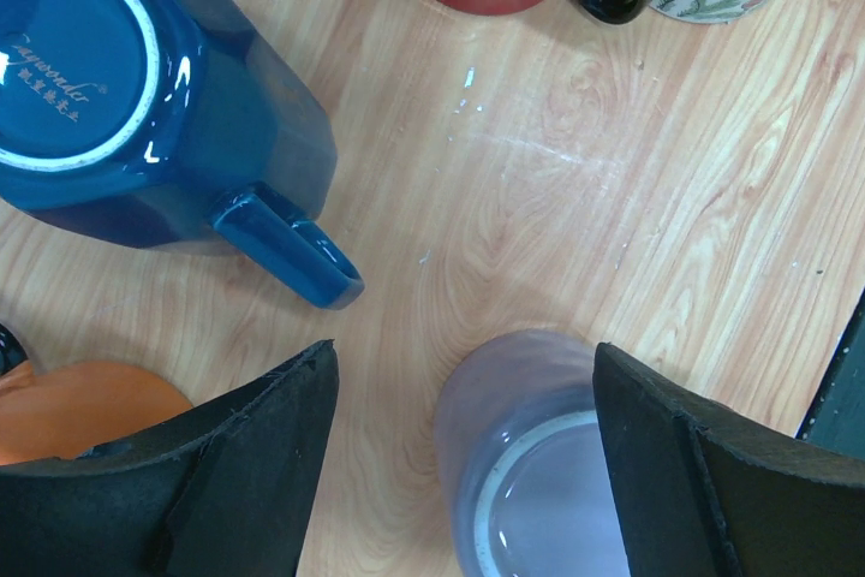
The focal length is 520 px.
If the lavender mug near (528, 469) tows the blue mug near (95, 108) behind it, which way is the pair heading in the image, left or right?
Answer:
right
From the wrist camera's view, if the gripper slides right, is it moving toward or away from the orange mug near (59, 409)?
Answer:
away from
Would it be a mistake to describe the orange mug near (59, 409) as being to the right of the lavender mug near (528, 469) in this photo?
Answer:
yes
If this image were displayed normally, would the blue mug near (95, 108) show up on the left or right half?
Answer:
left
